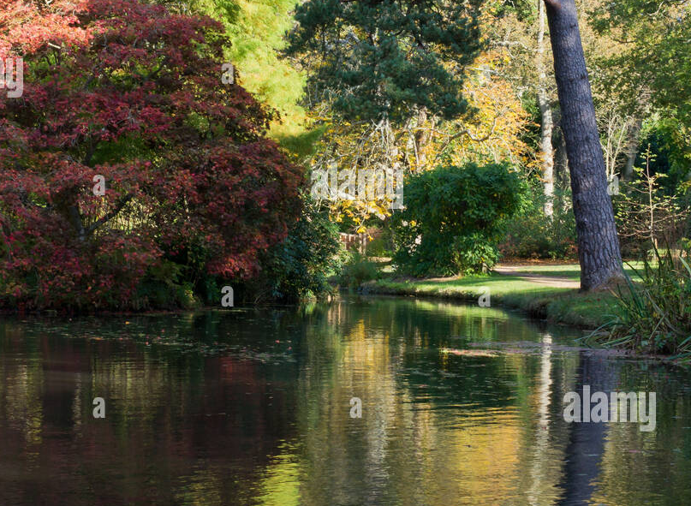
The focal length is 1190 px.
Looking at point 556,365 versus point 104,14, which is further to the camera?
point 104,14

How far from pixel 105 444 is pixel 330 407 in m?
2.57

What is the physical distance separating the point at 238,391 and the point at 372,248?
25307mm

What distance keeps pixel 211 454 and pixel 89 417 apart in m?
1.96

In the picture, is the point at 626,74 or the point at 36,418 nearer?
the point at 36,418

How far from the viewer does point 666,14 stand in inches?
1697

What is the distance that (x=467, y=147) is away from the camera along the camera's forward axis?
1505 inches

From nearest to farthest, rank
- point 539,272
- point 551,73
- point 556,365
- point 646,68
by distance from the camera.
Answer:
1. point 556,365
2. point 539,272
3. point 646,68
4. point 551,73

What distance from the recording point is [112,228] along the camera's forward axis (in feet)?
76.5

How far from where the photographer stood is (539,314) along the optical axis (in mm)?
22248

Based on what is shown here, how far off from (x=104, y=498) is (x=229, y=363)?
288 inches

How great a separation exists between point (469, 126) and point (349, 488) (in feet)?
105

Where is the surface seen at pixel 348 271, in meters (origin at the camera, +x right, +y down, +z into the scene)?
(0.07, 0.51, 32.52)

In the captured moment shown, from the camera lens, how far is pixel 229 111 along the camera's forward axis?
22950mm

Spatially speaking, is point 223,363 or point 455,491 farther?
point 223,363

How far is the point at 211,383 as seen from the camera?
1249 cm

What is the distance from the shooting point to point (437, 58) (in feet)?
79.2

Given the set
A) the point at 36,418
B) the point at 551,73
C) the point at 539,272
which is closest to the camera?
the point at 36,418

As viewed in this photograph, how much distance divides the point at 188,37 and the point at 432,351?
9.80 metres

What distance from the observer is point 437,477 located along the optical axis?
773 cm

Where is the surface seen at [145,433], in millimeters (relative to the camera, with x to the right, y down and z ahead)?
(-1556, 1408, 9332)

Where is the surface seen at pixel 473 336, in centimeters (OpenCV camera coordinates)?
(194, 126, 1794)

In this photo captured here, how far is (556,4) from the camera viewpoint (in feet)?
69.9
